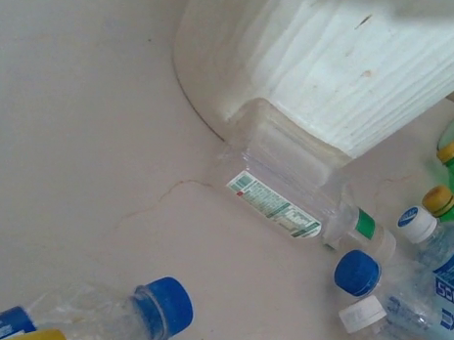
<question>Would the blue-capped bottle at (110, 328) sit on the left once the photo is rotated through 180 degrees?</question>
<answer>no</answer>
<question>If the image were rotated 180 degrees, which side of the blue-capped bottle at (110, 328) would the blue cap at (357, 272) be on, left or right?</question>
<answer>left</answer>
